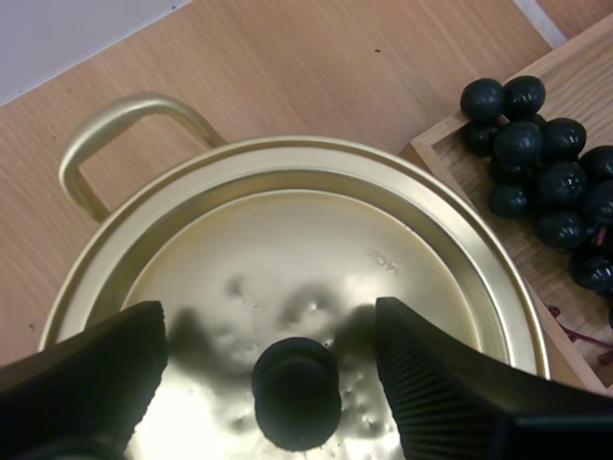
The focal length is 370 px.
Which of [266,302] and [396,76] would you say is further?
[396,76]

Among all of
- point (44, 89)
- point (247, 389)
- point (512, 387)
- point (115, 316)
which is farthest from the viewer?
point (44, 89)

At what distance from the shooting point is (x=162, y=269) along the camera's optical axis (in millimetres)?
131

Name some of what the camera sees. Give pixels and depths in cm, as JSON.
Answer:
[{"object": "knob", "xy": [295, 391], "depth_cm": 9.9}]

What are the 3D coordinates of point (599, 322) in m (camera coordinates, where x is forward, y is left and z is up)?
(0.197, -0.153, -0.050)

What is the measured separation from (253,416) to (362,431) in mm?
37

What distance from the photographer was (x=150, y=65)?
8.54 inches

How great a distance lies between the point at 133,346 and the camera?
10.1cm

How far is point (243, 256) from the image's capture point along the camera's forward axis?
5.23 inches

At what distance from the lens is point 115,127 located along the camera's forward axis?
0.120 meters

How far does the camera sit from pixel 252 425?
12.0cm

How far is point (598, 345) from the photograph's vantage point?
0.196 metres

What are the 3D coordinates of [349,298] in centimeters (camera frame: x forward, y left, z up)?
(13.0, -1.2, -2.4)

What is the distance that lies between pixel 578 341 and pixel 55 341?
0.239m

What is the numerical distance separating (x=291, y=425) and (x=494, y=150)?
0.156 m

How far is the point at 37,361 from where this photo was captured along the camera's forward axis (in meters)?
0.075

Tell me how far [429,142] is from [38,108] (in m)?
0.218

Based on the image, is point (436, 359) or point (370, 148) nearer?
point (436, 359)
